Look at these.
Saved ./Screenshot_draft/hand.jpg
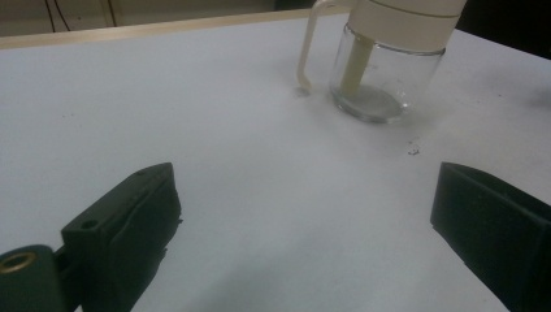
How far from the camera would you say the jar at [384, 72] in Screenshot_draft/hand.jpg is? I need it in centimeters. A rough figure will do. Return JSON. {"answer_cm": 22}
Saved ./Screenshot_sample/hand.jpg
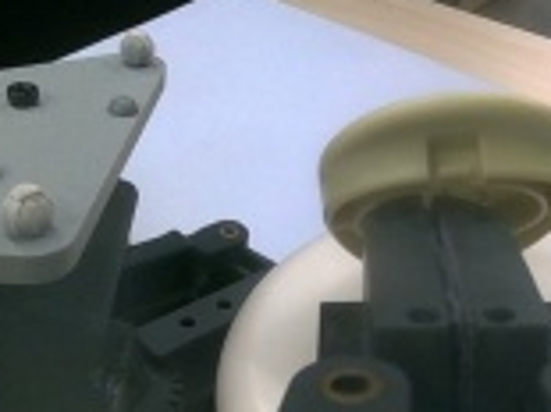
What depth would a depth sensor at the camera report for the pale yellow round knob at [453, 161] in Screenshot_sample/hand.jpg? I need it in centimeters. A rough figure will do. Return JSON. {"answer_cm": 10}
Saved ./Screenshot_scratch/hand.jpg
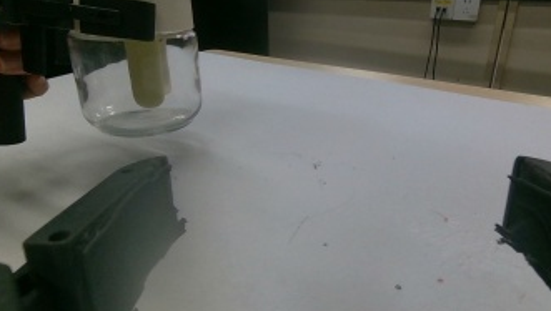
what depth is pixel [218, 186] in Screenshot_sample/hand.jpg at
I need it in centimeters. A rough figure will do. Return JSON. {"answer_cm": 36}
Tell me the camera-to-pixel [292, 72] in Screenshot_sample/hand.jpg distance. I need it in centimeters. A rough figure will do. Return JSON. {"answer_cm": 44}
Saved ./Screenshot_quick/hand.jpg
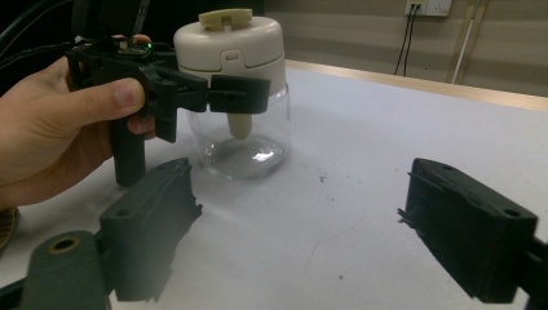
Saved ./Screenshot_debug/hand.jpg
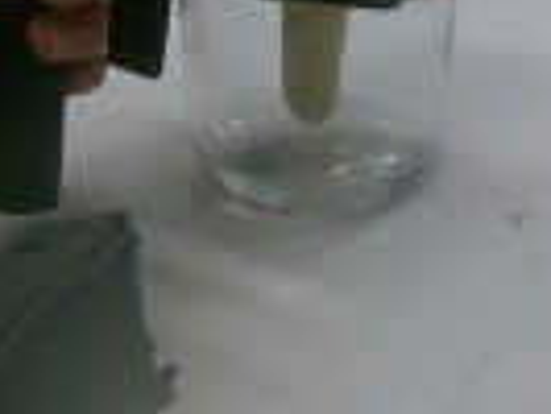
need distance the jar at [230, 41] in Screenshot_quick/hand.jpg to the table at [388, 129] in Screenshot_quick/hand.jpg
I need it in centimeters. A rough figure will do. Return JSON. {"answer_cm": 19}
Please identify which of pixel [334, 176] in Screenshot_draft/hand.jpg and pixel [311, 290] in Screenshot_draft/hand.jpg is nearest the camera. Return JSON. {"answer": "pixel [311, 290] in Screenshot_draft/hand.jpg"}
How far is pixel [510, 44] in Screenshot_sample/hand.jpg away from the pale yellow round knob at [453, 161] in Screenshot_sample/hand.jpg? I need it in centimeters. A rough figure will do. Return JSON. {"answer_cm": 41}
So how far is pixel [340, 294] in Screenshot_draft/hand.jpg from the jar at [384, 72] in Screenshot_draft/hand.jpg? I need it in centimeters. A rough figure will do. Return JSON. {"answer_cm": 17}
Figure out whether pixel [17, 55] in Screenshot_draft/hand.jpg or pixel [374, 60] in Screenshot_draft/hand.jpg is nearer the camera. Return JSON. {"answer": "pixel [374, 60] in Screenshot_draft/hand.jpg"}
